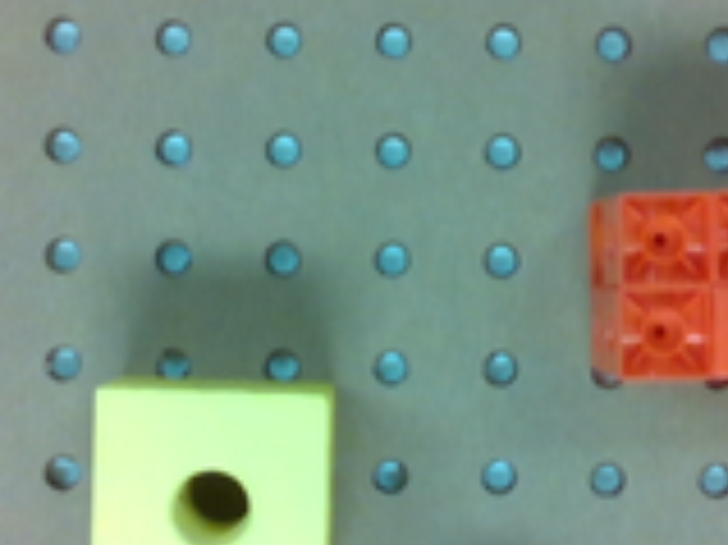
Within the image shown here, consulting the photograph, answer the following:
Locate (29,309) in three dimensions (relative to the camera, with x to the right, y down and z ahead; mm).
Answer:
(-77, 9, 326)

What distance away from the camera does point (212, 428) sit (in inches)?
11.61

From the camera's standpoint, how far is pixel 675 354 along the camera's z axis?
0.954 feet

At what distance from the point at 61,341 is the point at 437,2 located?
117 millimetres

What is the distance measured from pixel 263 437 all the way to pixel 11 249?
0.258 feet

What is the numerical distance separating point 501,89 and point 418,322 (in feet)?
0.188

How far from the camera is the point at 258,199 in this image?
0.326 metres

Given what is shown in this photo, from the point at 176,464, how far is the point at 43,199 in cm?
7.4

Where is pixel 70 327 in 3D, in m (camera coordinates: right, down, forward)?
(-0.068, 0.013, 0.326)

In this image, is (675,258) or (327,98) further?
(327,98)

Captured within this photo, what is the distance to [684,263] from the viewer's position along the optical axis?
289 millimetres

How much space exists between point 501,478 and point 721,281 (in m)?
0.074

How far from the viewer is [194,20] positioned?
0.326m

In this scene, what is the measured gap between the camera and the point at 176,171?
0.326 meters

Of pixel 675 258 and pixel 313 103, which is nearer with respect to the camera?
pixel 675 258

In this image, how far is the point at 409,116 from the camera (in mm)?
325

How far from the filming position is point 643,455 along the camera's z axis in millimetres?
325

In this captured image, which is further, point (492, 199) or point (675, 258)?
point (492, 199)

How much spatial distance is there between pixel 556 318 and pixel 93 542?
115 mm

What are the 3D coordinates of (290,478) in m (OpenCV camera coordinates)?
(-0.015, 0.044, 0.296)

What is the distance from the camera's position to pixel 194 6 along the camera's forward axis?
0.326 meters
